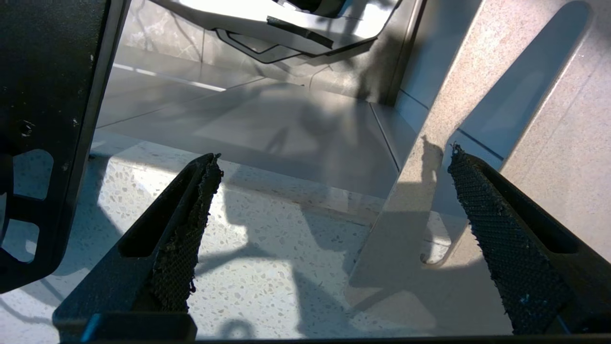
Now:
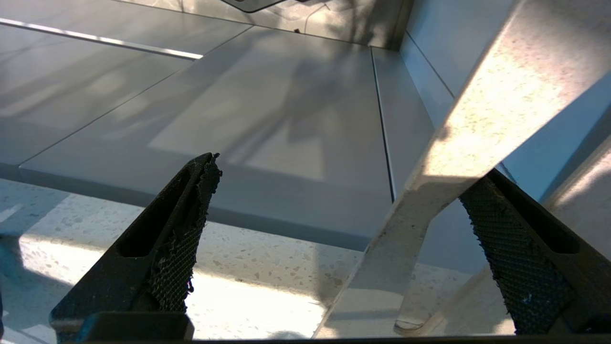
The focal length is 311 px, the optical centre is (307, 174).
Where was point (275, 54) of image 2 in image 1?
[287, 96]
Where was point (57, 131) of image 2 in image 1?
[111, 116]
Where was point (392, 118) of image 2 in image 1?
[394, 143]
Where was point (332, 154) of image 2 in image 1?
[348, 158]
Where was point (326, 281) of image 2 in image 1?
[366, 210]
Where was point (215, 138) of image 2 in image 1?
[248, 136]
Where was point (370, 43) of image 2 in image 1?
[367, 99]
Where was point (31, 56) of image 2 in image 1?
hidden
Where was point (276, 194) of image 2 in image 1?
[306, 174]
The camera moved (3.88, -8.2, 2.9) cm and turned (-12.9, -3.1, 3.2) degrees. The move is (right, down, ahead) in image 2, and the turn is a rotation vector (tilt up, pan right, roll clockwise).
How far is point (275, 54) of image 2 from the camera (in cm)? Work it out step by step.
In image 1: (287, 96)
Lens distortion: small
With the camera's turn undone = (287, 96) rotated by (12.9, 3.1, -3.2) degrees = (296, 17)
Parallax in y = 17 - 54 = -37 px
Pixels from centre = 17 - 174 = -157 px
Depth = (focal length · move down - pixels from centre · move ahead) / parallax = (311 · (-8.2) - (-157) · 2.9) / (-37) = (-2550.2 - (-455.3)) / (-37) = -2094.9 / (-37) = 56.6 cm
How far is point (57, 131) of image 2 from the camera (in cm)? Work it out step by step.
In image 1: (111, 116)
Lens distortion: small
With the camera's turn undone = (111, 116) rotated by (12.9, 3.1, -3.2) degrees = (117, 54)
Parallax in y = 54 - 131 = -77 px
Pixels from centre = 54 - 174 = -120 px
Depth = (focal length · move down - pixels from centre · move ahead) / parallax = (311 · (-8.2) - (-120) · 2.9) / (-77) = (-2550.2 - (-348)) / (-77) = -2202.2 / (-77) = 28.6 cm
